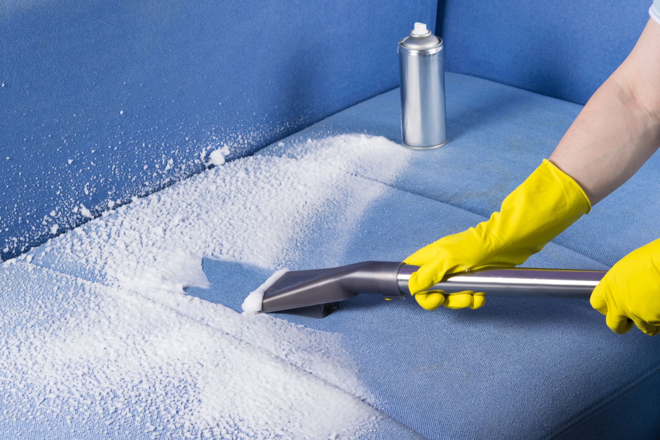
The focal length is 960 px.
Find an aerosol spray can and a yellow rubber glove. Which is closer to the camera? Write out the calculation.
Aerosol spray can: at (422, 89), depth ≈ 158.1 cm
Yellow rubber glove: at (500, 236), depth ≈ 120.7 cm
Comparison: 120.7 < 158.1
Closer to the camera: yellow rubber glove
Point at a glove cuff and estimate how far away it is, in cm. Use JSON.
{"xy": [569, 186], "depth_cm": 121.9}
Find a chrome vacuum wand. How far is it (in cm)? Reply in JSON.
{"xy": [396, 279], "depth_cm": 116.9}
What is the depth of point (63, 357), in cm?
115.6
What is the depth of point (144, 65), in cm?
144.2
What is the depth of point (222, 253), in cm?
133.9
